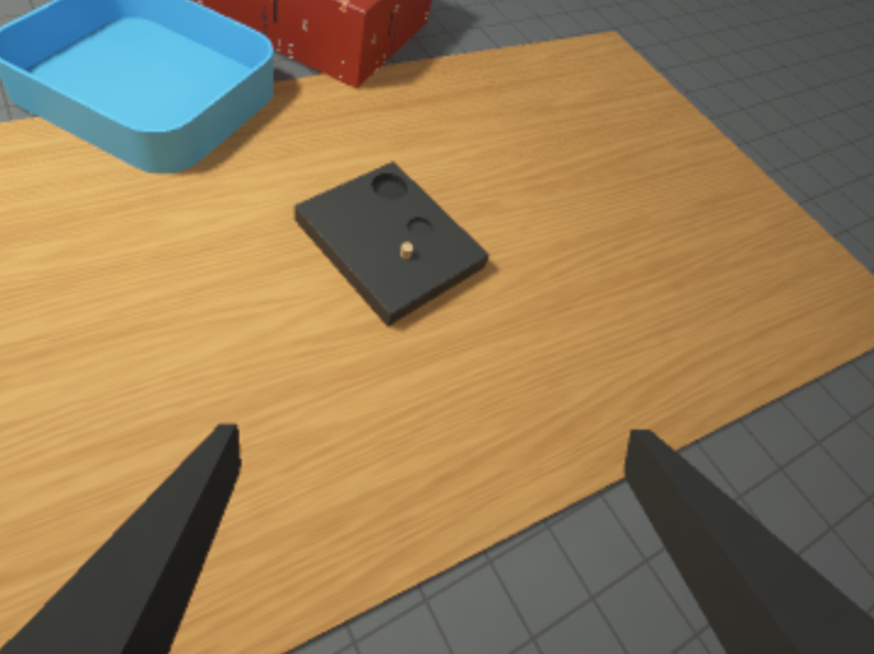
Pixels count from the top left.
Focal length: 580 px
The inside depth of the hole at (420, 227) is 3 mm.
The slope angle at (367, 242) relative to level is 0°.
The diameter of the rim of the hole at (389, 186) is 22 mm.
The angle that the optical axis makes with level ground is 56°.
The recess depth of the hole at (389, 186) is 6 mm.
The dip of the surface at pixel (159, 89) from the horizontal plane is 0°.
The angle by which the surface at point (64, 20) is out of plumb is 0°.
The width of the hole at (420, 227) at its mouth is 15 mm.
